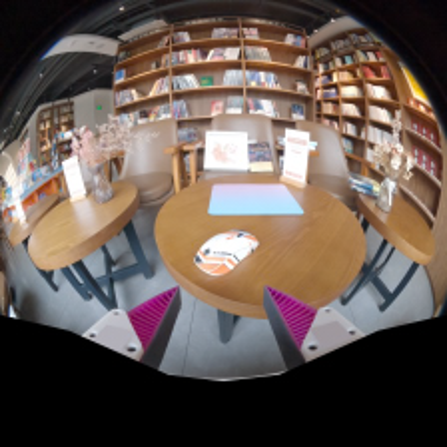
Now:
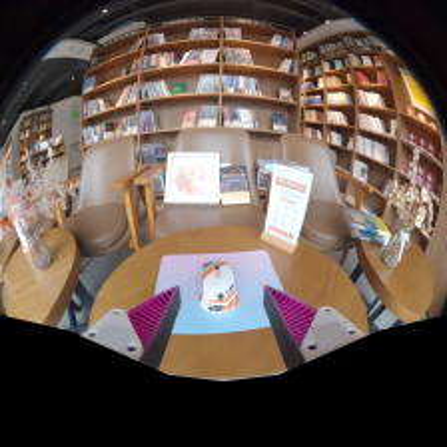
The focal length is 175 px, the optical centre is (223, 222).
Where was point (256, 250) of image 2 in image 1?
[277, 184]
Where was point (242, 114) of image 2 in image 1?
[264, 105]
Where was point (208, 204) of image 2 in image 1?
[239, 171]
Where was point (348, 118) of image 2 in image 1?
[360, 110]
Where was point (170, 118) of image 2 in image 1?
[200, 107]
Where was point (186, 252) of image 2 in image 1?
[229, 183]
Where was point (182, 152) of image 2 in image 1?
[217, 131]
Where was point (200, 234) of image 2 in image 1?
[237, 177]
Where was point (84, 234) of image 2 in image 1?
hidden
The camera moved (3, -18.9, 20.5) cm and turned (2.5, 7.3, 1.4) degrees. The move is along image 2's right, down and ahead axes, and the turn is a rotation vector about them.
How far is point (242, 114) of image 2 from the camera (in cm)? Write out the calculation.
In image 1: (264, 105)
Lens distortion: too large to triangulate
Depth ≈ 153.8 cm
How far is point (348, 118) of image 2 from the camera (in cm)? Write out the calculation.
In image 1: (360, 110)
Lens distortion: too large to triangulate
Depth ≈ 175.8 cm
